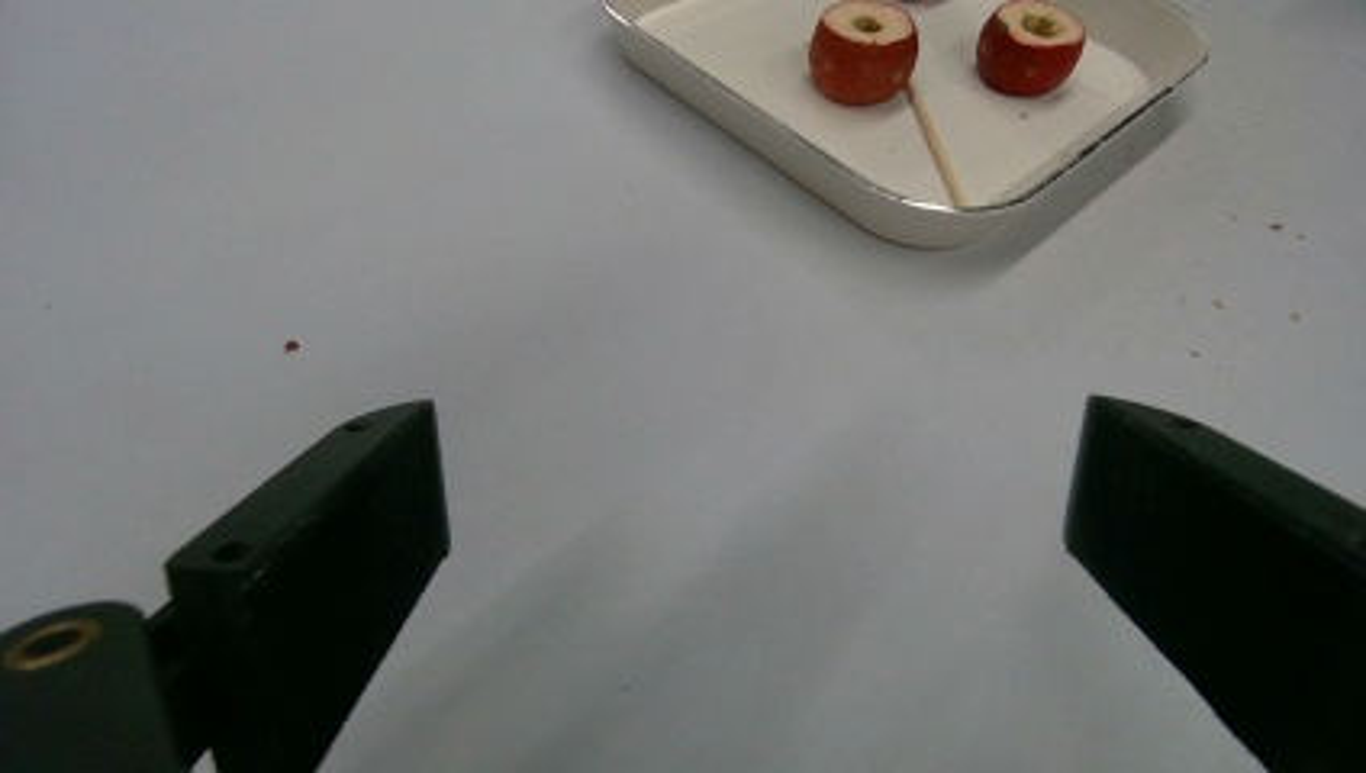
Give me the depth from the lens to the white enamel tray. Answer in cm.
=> 22 centimetres
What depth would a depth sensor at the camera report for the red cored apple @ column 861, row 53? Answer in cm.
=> 19 centimetres
